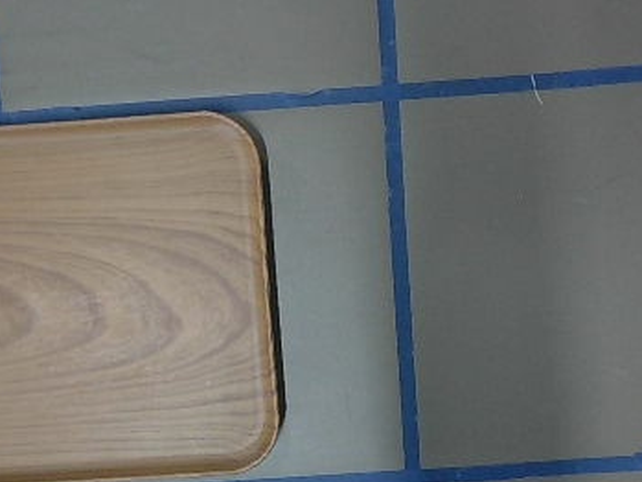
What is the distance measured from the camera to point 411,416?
53.8 centimetres

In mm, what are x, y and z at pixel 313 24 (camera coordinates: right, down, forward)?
(-4, -131, 513)

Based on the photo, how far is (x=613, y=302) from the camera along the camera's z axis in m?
0.53

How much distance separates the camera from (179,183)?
0.52 meters

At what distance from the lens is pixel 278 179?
0.52 meters

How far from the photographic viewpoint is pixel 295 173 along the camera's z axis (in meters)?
0.52

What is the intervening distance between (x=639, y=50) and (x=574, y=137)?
64 millimetres

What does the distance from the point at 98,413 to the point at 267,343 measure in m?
0.12

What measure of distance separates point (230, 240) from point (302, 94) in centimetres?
10.0

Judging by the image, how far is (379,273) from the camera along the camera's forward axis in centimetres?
52.9

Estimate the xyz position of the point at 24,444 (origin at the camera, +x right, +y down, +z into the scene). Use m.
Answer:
(-0.188, 0.129, 0.542)

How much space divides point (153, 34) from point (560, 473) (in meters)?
0.37

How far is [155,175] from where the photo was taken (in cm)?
52.2

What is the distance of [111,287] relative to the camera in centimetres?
53.0

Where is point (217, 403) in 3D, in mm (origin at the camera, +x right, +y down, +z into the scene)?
(-65, 102, 537)

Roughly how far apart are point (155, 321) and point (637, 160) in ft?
1.03

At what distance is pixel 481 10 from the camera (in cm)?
51.1

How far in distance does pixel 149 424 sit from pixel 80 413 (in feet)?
0.15
